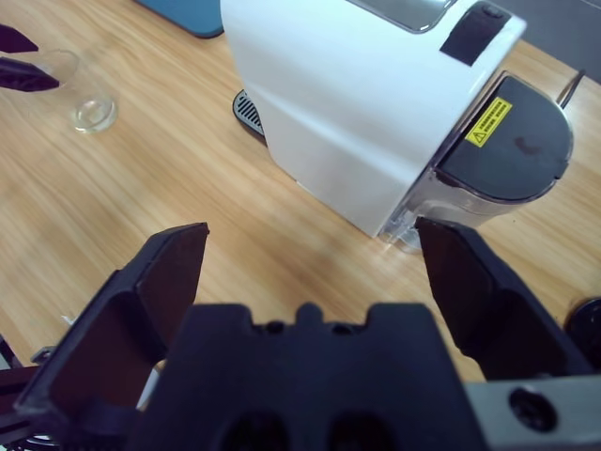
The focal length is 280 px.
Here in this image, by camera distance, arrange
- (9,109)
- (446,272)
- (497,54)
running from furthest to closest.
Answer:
(9,109)
(497,54)
(446,272)

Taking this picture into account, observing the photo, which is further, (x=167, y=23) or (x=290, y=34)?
(x=167, y=23)

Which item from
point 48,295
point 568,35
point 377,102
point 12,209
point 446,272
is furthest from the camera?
point 568,35

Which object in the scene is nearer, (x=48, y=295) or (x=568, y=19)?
(x=48, y=295)

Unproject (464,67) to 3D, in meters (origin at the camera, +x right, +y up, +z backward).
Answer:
(0.082, 0.090, -0.145)

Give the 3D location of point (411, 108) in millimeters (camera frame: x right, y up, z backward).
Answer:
(61, 77, -165)

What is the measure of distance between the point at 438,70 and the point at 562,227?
1.049 ft

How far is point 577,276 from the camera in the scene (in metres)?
0.324

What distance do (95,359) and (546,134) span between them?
0.266 metres

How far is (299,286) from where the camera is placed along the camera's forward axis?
330 millimetres

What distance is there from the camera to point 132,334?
80mm

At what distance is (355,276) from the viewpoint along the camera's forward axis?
0.332m

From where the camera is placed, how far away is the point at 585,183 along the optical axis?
357mm

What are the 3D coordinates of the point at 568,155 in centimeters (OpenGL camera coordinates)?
(17.4, 5.6, -18.3)

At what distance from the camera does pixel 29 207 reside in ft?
1.211

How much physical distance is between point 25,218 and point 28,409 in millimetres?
457

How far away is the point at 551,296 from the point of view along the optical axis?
0.319 metres

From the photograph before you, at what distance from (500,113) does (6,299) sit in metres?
0.555

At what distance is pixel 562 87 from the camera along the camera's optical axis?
15.77 inches

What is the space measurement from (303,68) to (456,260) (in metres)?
0.168

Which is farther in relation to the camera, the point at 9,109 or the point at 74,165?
the point at 9,109

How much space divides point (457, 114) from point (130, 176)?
39.4 centimetres

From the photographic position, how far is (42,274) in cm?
34.2
